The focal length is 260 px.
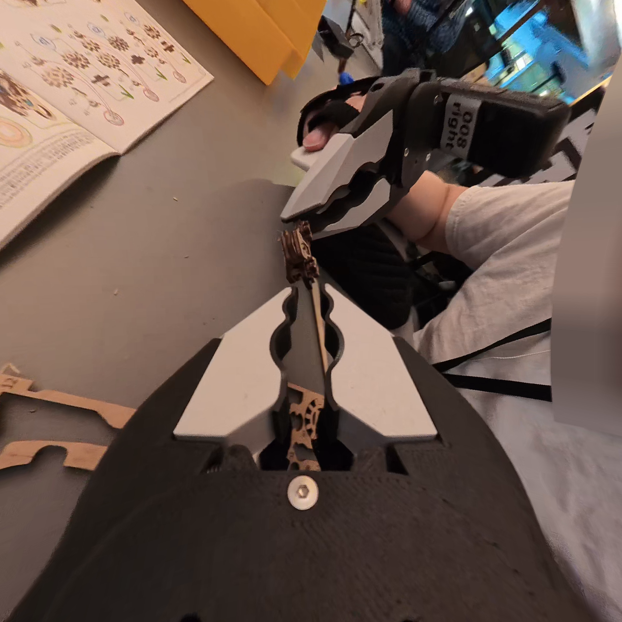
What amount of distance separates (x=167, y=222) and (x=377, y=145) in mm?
149

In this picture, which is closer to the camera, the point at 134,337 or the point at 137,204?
the point at 134,337

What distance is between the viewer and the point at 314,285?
0.236 meters

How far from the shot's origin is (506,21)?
4.083 m

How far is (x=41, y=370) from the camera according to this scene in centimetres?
10.8

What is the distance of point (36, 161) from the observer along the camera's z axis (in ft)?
0.387

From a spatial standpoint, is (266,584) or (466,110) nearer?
(266,584)

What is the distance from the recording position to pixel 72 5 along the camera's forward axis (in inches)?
6.89

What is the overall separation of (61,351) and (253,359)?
3.68 inches

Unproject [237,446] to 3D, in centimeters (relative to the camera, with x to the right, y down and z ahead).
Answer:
(-1.7, 3.2, 6.1)

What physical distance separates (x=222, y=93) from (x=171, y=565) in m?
0.332

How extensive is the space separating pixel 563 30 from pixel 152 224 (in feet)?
23.694

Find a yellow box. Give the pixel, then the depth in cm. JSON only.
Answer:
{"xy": [256, 33], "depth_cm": 26.9}

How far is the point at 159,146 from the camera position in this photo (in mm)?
183

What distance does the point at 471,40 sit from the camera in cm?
147.2

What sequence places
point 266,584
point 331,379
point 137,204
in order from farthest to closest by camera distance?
point 137,204 > point 331,379 > point 266,584

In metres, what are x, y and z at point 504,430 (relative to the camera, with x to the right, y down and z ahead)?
(0.204, 0.126, 0.275)

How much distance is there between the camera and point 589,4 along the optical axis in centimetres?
372.7

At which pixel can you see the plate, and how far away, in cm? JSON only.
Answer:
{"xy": [305, 437], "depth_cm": 17.4}
